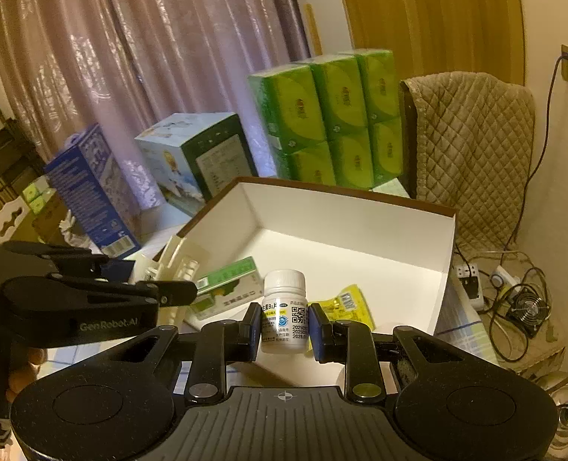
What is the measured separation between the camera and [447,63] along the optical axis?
46.5cm

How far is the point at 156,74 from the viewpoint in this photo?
114.4 cm

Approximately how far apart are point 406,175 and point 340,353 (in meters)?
0.592

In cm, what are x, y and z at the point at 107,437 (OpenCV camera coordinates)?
(-3.4, 3.9, 3.4)

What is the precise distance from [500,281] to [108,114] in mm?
1853

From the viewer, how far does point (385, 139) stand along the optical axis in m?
0.483

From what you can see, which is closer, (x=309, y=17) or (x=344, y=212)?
(x=344, y=212)

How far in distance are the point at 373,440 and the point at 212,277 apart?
1.168ft

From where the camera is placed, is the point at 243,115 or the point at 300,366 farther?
the point at 243,115

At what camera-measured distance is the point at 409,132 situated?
53.2 centimetres

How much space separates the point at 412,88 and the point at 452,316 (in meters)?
0.432

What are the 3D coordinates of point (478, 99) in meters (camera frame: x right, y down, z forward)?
(0.440, -0.306, 0.472)

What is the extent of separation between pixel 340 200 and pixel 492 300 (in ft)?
1.863

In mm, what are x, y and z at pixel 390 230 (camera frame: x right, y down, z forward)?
(143, -1, 356)

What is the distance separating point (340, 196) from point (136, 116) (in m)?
1.368

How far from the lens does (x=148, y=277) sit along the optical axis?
194 mm

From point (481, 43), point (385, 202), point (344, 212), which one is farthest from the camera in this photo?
point (481, 43)

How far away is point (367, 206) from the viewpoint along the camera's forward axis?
35.0cm

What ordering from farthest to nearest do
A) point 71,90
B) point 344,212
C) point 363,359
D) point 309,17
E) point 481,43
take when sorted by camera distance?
1. point 71,90
2. point 309,17
3. point 481,43
4. point 344,212
5. point 363,359

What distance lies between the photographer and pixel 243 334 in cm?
9.8

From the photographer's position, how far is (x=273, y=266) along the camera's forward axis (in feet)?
1.453

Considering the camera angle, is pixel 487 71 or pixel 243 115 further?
pixel 243 115

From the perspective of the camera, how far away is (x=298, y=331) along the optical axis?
0.126m
